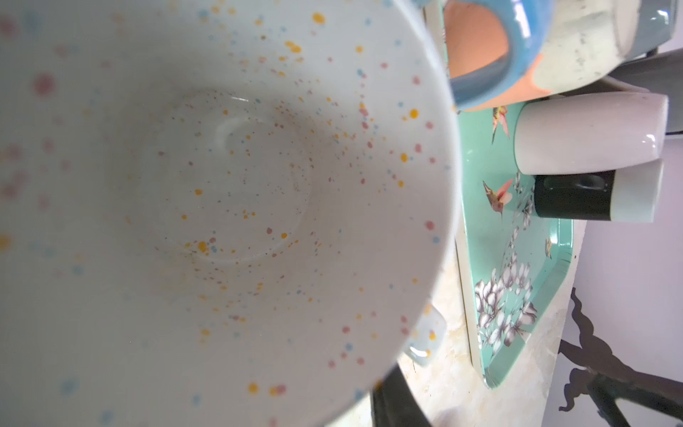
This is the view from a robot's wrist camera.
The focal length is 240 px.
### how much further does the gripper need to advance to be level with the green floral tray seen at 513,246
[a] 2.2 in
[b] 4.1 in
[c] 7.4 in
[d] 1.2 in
[c] 7.4 in

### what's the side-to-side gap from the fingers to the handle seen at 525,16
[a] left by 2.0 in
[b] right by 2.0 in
[b] right by 2.0 in

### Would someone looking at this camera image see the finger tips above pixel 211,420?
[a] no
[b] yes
[b] yes

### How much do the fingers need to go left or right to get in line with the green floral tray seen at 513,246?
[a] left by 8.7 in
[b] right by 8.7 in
[b] right by 8.7 in

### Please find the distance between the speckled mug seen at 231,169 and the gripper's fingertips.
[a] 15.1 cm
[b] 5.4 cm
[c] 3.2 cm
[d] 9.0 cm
[d] 9.0 cm

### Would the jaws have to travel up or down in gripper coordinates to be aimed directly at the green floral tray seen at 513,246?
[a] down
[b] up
[a] down

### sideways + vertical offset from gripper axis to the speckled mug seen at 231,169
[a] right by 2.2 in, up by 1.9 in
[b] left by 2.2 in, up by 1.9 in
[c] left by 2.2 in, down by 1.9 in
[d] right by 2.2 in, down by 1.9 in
[b] left by 2.2 in, up by 1.9 in

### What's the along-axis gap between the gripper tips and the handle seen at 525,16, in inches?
0.7 in

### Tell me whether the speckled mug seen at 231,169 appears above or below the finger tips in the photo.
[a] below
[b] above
[b] above

